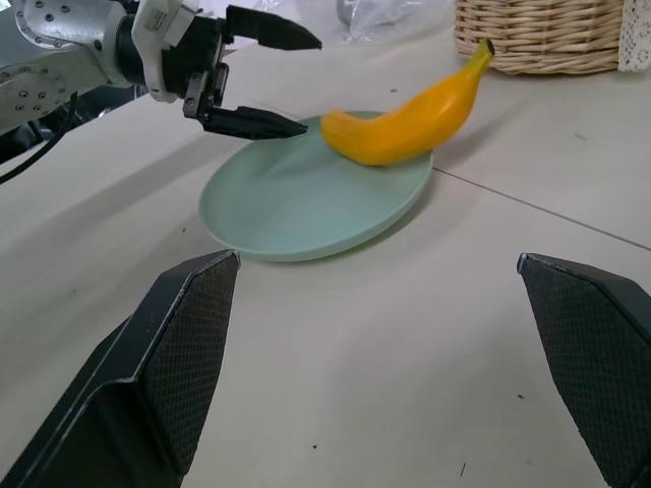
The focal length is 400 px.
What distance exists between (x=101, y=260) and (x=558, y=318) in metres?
0.357

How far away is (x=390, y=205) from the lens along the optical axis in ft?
0.936

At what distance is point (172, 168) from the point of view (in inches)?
17.68

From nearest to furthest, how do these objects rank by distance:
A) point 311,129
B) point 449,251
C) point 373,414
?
point 373,414 → point 449,251 → point 311,129

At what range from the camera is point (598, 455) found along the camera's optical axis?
0.072 metres

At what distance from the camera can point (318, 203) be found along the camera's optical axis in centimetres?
31.4

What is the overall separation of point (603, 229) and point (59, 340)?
36.8cm

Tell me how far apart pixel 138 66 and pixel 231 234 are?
0.141 m

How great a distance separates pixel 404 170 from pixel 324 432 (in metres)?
0.198

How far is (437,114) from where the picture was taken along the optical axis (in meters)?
0.268

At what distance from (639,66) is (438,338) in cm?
32.2

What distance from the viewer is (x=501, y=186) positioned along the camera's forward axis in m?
0.286

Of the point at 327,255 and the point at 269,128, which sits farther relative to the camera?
the point at 269,128

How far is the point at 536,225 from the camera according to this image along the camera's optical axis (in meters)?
0.252

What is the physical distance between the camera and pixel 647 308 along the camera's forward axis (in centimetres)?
6.6

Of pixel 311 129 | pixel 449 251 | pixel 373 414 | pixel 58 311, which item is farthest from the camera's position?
pixel 311 129

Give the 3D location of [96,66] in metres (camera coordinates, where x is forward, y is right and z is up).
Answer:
(0.299, -0.168, 0.133)

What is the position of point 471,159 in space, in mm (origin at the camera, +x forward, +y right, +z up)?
(316, 120, 67)

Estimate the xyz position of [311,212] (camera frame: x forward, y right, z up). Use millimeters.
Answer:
(309, -6, 23)

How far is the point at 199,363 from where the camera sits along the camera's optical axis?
7.5 centimetres

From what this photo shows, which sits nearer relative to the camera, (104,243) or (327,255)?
(327,255)

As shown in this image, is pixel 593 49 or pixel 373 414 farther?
pixel 593 49
